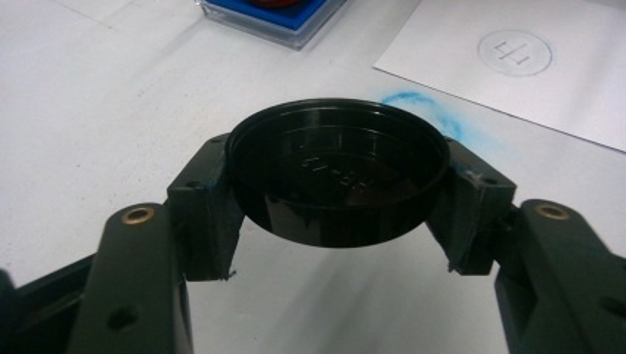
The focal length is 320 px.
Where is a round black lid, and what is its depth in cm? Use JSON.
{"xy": [338, 177], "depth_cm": 10.1}
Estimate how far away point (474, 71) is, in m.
0.181
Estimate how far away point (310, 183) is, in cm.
10.0
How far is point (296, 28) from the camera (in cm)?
19.7
